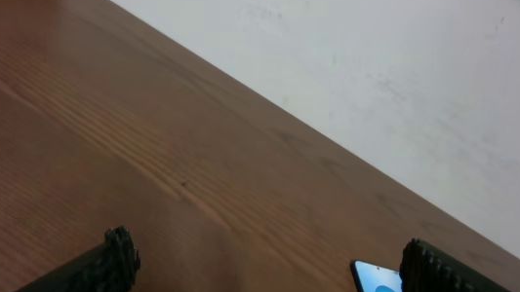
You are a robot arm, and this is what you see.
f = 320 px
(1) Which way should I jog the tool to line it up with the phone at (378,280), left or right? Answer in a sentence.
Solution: From the hand's current position, the phone at (378,280) is to the right.
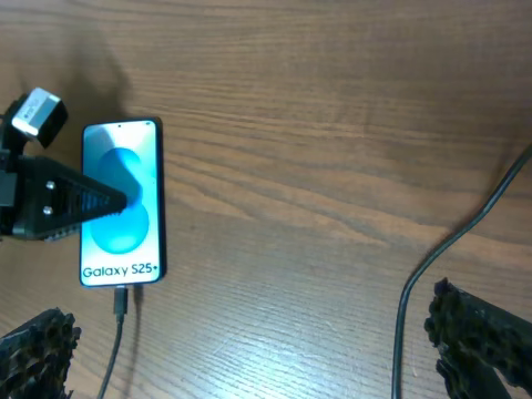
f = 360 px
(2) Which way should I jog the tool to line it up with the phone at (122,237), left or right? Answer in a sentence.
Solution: From the hand's current position, the phone at (122,237) is to the left.
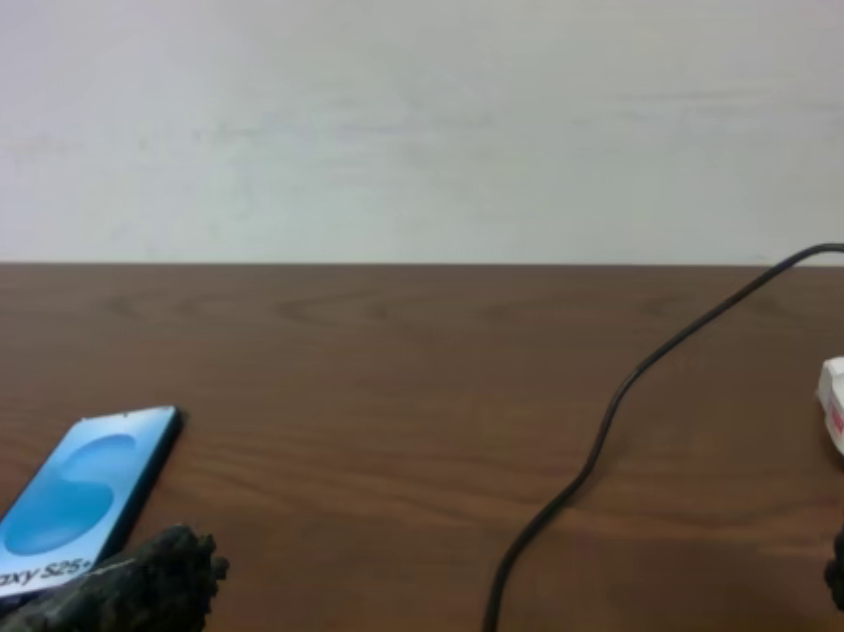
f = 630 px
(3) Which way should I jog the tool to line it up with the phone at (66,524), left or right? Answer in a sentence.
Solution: From the hand's current position, the phone at (66,524) is to the left.
